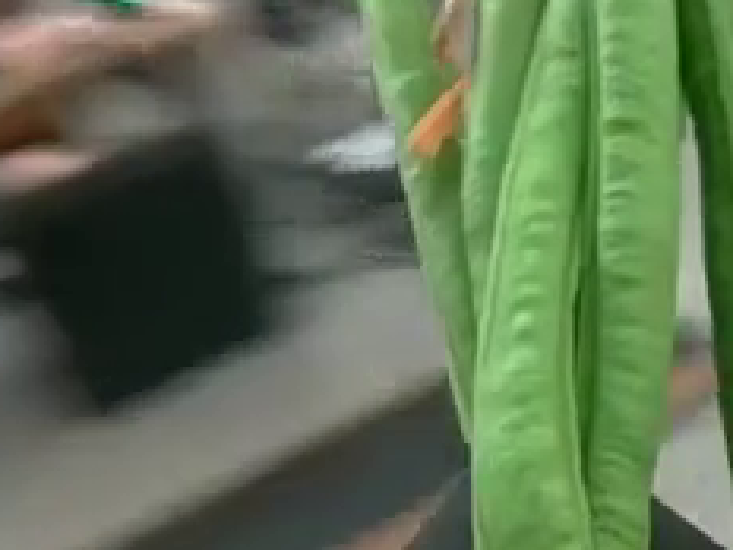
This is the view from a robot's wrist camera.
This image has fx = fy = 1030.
Say the depth of the spot at pixel (390, 336). (in meters)
~2.54 m.
how far between the spot at pixel (390, 336) and the spot at pixel (282, 456)
(in meters)
~0.48 m.
how far is the spot at pixel (308, 529) from the spot at pixel (36, 282) in real life
(in meters)
~0.92 m.
Determine whether the spot at pixel (36, 282) is positioned at a distance of less than 3.4 m from the camera.
Yes.
What depth would a depth sensor at the camera report for the spot at pixel (127, 282)? (in meters)
~2.52 m.
how far apart the spot at pixel (127, 282) and the spot at pixel (140, 184)
(in meters)
~0.24 m.
Which is farther from the spot the photo was taken from, the spot at pixel (203, 548) or the spot at pixel (140, 184)?
The spot at pixel (140, 184).
